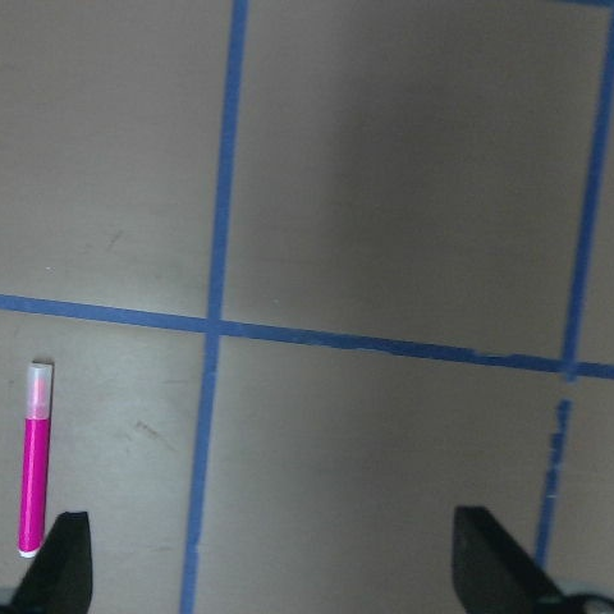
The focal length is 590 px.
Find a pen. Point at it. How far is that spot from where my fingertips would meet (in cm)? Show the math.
Where the fingertips would meet: at (268, 522), depth ≈ 16.0 cm
Pen: at (35, 459), depth ≈ 40.1 cm
Forward = object depth - fingertip depth = 40.1 - 16.0 = 24.1 cm
Right of the fingertips ≈ -13.9 cm
Down from the fingertips ≈ 4.4 cm
Straight-line distance = √(forward² + right² + down²) = √(24.1² + (-13.9)² + 4.4²) = 28.2 cm
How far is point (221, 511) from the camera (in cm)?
41.3
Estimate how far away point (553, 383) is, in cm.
40.2
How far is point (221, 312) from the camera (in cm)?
39.9
